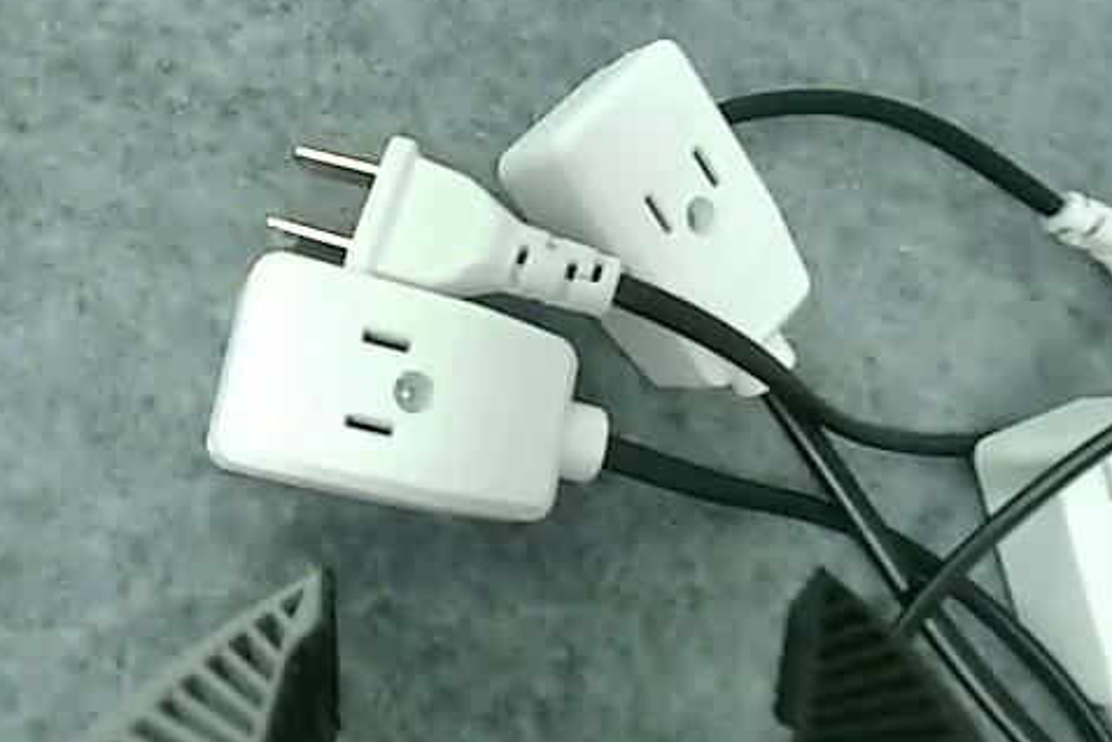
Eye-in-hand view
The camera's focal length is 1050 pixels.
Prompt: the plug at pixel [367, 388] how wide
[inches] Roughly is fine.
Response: 1 inch.

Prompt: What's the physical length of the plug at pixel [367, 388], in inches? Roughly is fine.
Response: 2 inches.

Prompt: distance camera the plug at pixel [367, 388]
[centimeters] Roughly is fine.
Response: 14 centimeters.

